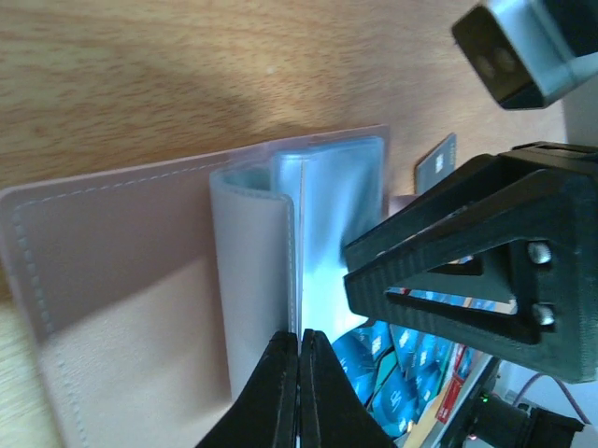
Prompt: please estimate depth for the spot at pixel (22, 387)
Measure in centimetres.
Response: 9 cm from the camera.

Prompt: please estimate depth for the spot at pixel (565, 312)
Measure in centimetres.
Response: 11 cm from the camera.

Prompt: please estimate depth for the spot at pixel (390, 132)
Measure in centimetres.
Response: 19 cm from the camera.

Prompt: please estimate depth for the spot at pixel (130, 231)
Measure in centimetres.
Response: 10 cm from the camera.

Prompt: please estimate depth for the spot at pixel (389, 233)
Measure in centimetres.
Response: 16 cm from the camera.

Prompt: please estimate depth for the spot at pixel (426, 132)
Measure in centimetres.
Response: 21 cm from the camera.

